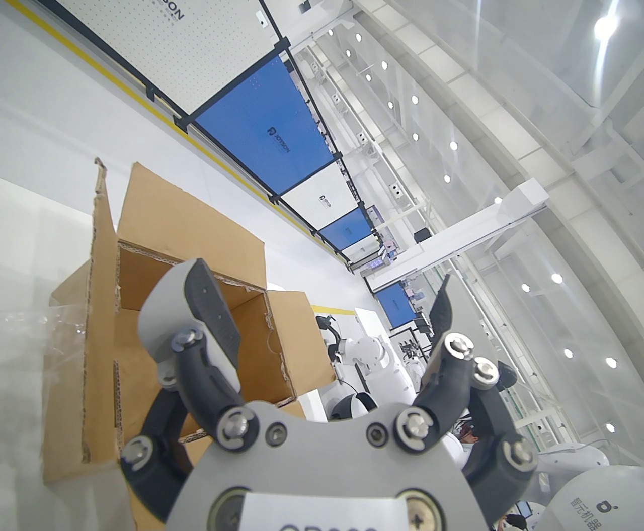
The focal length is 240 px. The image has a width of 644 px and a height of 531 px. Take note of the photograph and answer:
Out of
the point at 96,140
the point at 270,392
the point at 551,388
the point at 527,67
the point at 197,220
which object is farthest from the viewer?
the point at 551,388

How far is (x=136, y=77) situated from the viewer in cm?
161.0

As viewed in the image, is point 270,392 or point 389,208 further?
point 389,208

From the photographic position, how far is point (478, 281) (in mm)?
7848

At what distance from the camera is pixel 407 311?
279.63 inches

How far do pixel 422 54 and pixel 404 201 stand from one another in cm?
433.0

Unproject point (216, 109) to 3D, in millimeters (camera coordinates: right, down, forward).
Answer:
(-982, -1374, 2052)

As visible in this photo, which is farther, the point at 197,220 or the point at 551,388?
the point at 551,388

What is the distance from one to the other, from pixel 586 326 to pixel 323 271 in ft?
24.476

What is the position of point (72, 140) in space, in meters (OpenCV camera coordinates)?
(-1.211, -0.592, 1.043)

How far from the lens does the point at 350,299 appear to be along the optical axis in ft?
15.874

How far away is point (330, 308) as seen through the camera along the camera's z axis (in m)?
3.482

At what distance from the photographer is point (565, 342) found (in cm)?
672.4

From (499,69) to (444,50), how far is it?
5.999 feet

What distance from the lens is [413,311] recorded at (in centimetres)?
706.1

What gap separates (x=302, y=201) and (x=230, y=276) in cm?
332.6

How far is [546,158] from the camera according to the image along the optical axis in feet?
18.822

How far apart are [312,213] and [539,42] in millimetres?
6474

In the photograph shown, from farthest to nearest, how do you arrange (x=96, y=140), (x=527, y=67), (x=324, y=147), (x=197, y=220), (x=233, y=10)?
1. (x=527, y=67)
2. (x=324, y=147)
3. (x=233, y=10)
4. (x=96, y=140)
5. (x=197, y=220)

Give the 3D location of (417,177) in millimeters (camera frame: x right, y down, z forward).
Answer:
(2997, -2945, 7994)

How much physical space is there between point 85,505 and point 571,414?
10586 mm

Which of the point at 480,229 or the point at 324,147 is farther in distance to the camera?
the point at 480,229

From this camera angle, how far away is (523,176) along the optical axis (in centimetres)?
609.2
